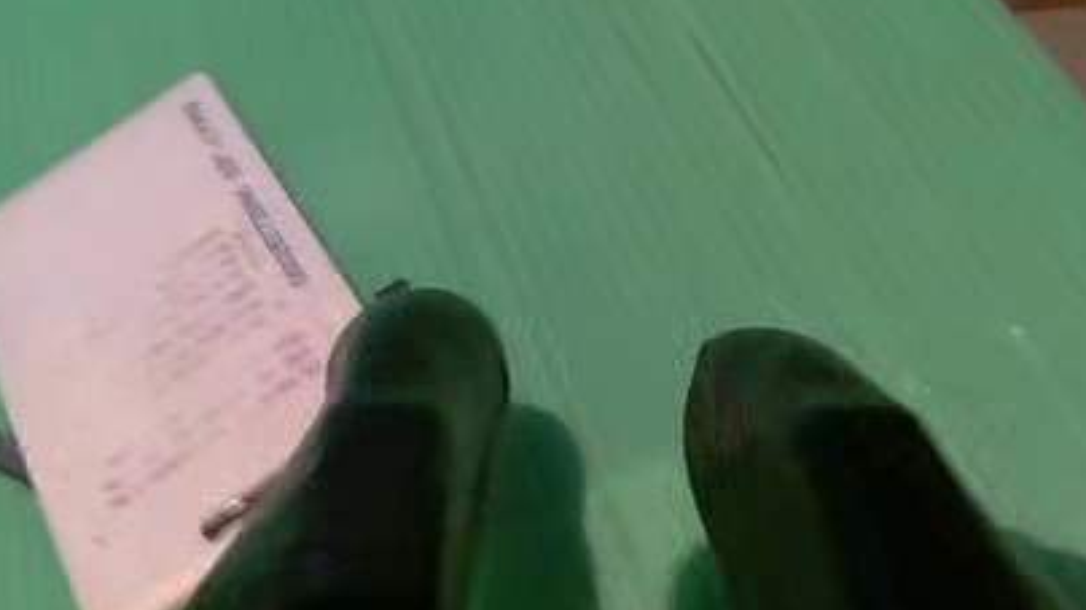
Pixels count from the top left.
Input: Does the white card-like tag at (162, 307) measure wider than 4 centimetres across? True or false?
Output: True
